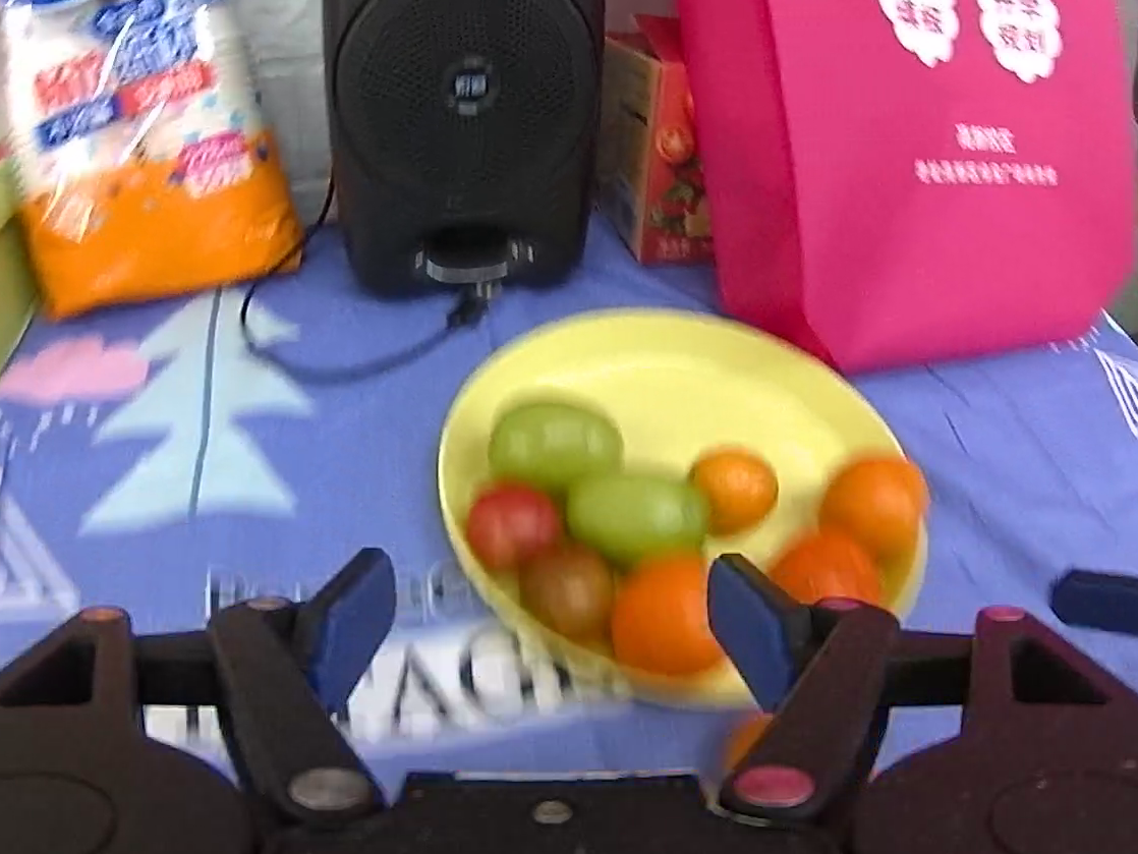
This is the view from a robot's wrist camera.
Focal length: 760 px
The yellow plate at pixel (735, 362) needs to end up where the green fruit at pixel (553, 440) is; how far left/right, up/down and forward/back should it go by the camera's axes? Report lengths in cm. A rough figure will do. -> left: 8 / down: 3 / back: 8
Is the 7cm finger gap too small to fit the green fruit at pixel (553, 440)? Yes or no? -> No
